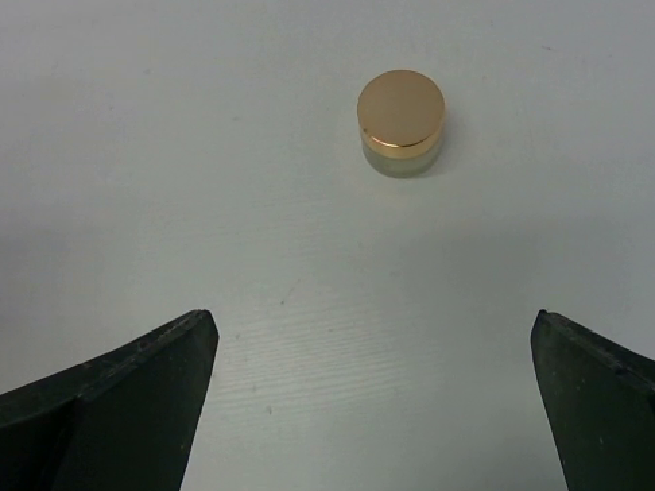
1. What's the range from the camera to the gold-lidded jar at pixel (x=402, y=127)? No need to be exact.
Close to 13 in.
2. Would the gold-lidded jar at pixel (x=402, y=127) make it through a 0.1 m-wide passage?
yes
